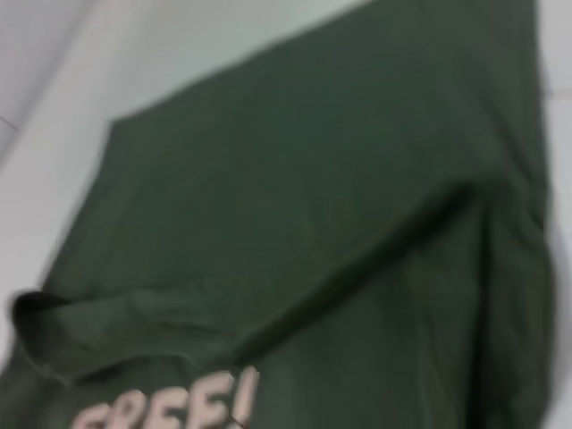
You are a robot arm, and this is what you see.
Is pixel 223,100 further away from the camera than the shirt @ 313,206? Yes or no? Yes
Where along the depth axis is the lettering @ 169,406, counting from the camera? Approx. 39.7 centimetres
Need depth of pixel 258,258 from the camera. Approx. 42.2 centimetres
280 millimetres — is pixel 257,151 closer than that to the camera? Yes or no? No
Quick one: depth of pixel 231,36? Approx. 66.2 centimetres
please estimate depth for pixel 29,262 Approx. 66.5 centimetres
